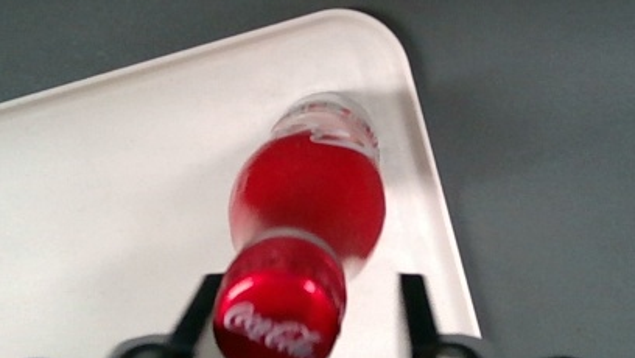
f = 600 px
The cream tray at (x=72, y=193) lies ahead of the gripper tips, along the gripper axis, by 5.8 in.
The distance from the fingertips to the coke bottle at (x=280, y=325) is 1.2 in.
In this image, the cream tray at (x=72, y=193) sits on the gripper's left.
